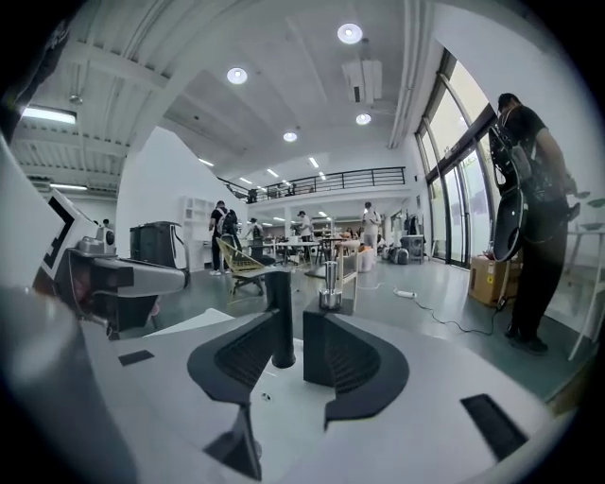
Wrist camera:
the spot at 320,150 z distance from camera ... 5.60 m.
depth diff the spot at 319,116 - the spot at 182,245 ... 2.11 m.
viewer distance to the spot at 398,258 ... 3.30 m.
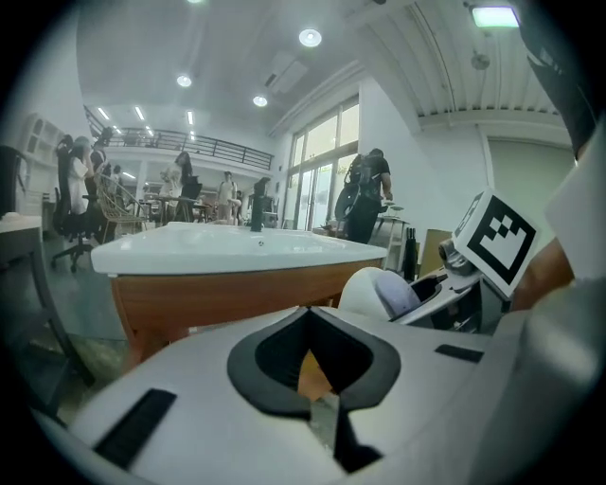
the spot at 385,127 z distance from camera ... 2.17 m.
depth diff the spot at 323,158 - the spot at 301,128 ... -0.99 m.
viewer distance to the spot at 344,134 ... 3.39 m.
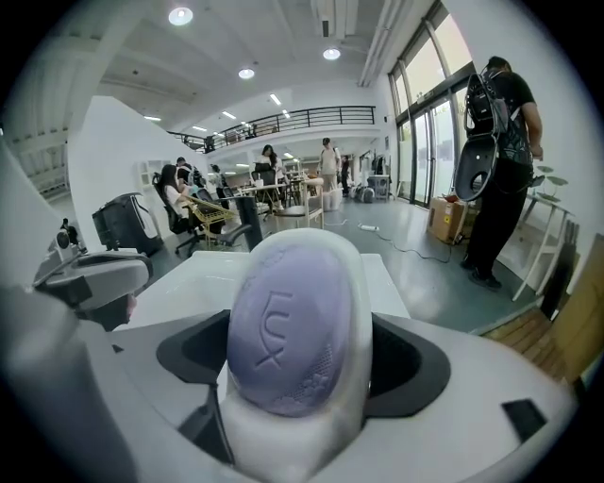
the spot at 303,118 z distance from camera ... 4.52 m.
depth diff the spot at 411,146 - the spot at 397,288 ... 2.00 m.
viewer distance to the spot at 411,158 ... 3.00 m.
